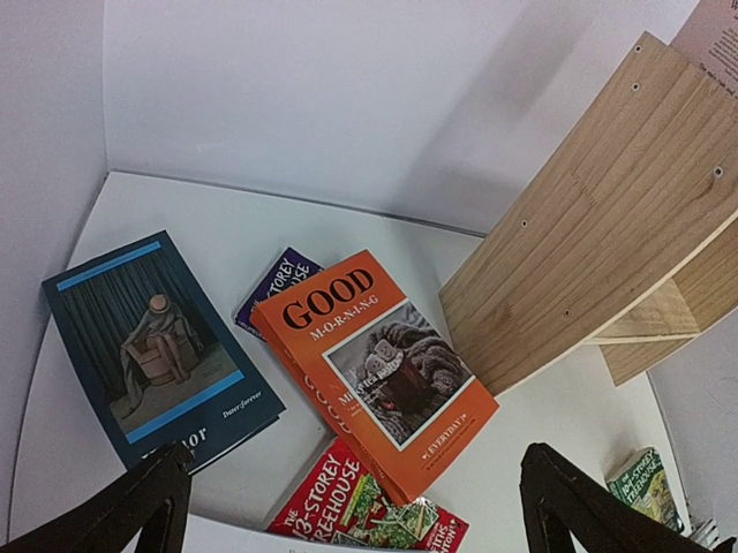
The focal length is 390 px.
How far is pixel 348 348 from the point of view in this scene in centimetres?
43.4

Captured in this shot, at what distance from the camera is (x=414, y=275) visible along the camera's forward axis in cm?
63.0

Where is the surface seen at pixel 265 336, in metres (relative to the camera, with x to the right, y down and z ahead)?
(-0.106, 0.077, 0.435)

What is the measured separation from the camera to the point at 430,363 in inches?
18.04

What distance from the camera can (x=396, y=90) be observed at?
525mm

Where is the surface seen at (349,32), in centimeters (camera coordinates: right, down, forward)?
(-1.1, -30.8, 44.7)

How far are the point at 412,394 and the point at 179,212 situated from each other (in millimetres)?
413

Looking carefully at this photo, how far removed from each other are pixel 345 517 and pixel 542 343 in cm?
28.8

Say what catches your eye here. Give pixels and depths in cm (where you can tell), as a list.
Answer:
- purple-covered book (283, 282)
- light-wood shelf (588, 252): 35.9 cm

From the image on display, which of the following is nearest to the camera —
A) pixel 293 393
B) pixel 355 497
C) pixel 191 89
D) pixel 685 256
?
pixel 685 256

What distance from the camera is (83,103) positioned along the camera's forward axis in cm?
38.5

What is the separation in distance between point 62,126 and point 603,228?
0.60m

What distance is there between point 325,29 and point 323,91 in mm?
95

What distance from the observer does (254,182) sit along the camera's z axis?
0.63 m

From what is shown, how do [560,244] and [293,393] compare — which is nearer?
[560,244]

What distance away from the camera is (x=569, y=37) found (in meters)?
0.46

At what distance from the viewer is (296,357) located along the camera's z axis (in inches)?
15.95

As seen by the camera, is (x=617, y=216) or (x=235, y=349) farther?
(x=235, y=349)
